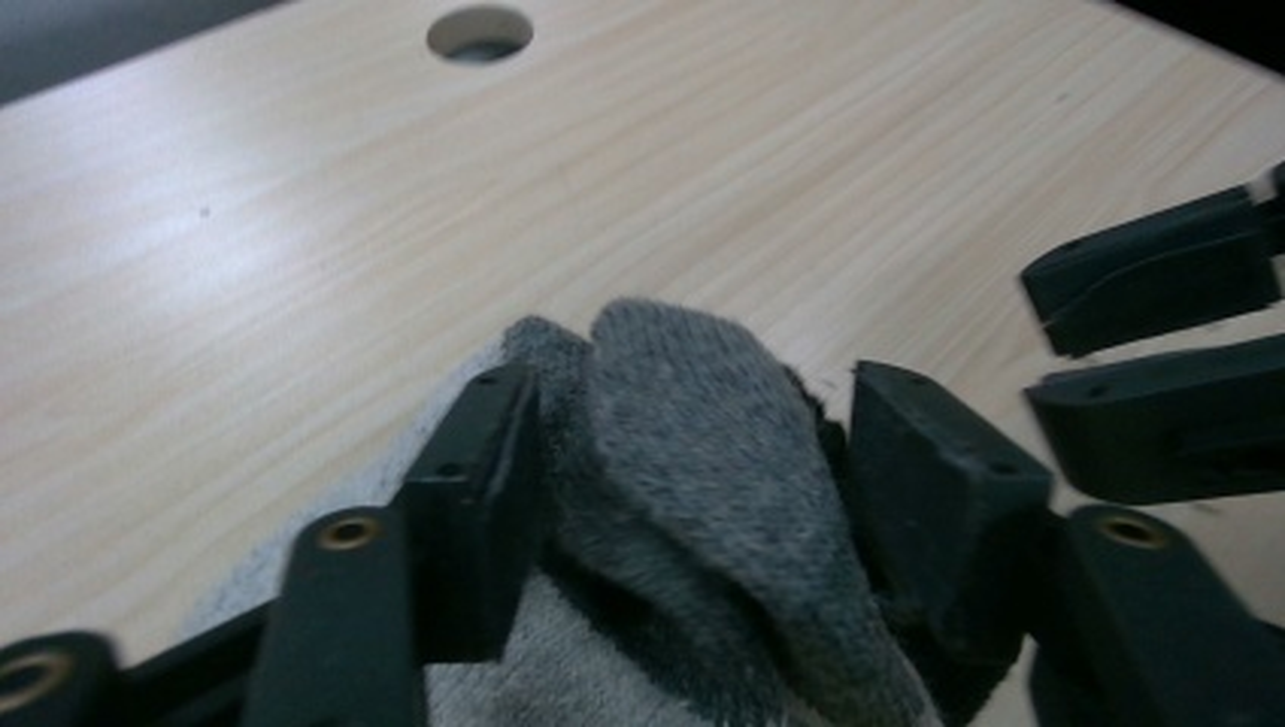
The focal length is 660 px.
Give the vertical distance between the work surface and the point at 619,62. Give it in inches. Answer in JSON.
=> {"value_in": 0.0}
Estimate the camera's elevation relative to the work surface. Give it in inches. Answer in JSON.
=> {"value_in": 6.9}
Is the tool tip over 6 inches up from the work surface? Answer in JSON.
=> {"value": false}
